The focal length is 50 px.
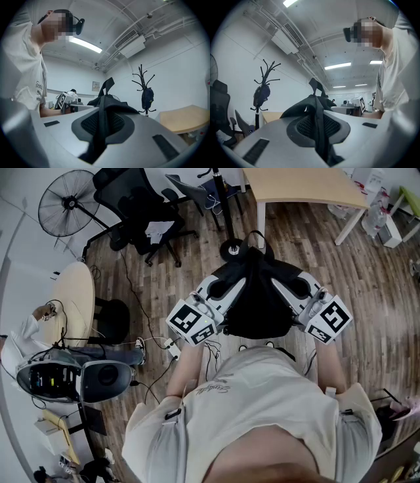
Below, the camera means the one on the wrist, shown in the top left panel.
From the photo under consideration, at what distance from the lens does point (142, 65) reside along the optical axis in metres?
1.52

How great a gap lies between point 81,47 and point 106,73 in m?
2.04

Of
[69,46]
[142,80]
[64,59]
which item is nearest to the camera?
[142,80]

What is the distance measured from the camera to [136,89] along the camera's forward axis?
62.96 inches

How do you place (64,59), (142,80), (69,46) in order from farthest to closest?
(64,59)
(69,46)
(142,80)

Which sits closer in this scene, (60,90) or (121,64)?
(60,90)

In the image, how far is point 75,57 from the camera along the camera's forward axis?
6.837 feet

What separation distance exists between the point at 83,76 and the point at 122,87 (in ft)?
6.43

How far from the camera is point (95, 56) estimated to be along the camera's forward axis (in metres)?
2.27

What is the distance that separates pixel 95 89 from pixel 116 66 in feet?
5.46

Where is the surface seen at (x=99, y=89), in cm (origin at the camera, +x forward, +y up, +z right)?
(281.1, -39.8, -32.1)

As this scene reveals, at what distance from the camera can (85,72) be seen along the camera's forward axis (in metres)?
2.54

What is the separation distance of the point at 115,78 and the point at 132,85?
932 millimetres

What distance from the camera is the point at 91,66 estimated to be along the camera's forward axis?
2.79 m

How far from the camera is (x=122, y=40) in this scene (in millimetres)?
1288

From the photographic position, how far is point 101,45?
186.6 cm

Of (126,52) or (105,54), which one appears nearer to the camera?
(126,52)

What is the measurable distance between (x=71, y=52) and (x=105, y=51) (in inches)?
64.27

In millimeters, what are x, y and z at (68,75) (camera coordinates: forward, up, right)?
(1982, 348, -1704)

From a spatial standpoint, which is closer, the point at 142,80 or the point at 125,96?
the point at 142,80

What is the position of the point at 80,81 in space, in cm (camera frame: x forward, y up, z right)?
(225.4, 4.5, -122.6)

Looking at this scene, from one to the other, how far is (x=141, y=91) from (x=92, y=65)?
263.0cm

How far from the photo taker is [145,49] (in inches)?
55.84
